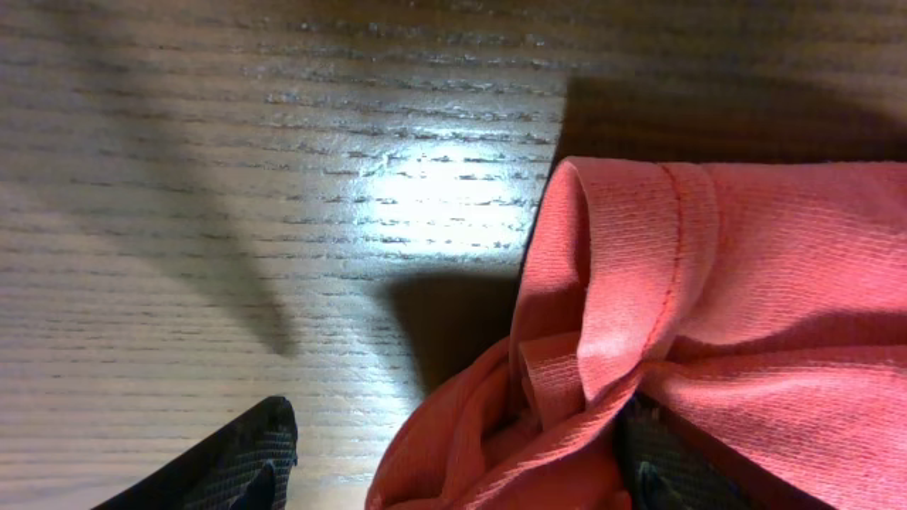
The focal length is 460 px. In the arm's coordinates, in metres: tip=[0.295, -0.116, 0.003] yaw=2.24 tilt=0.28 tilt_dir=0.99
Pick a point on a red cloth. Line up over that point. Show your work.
Red cloth: pixel (713, 291)
Where the gripper would land: (446, 356)
Gap right in the picture ≈ 0.046 m
Gap up in the picture ≈ 0.031 m
Picture right, in the arm's axes = (cos(yaw), sin(yaw)) = (cos(2.24), sin(2.24)) = (-0.620, 0.784)
Picture up, in the arm's axes = (-sin(yaw), cos(yaw)) = (-0.784, -0.620)
Move = gap right × picture right + gap up × picture up = 0.046 × (-0.620, 0.784) + 0.031 × (-0.784, -0.620) = (-0.053, 0.017) m
Goal = tip + move = (0.295, -0.116) + (-0.053, 0.017) = (0.242, -0.099) m
Distance to move = √((-0.053)² + 0.017²) = 0.056 m
Lined up before moving (within 0.02 m)? 0.056 ≥ 0.02, so no
